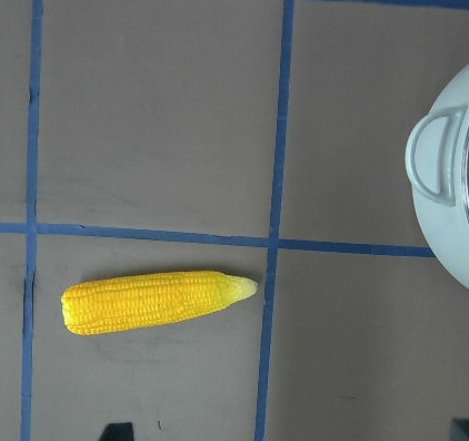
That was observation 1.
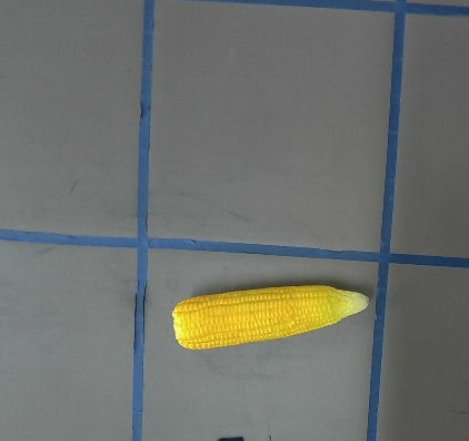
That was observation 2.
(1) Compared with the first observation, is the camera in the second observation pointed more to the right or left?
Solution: left
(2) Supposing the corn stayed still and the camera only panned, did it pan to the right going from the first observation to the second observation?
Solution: no
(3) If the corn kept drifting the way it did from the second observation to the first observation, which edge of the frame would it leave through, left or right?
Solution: left
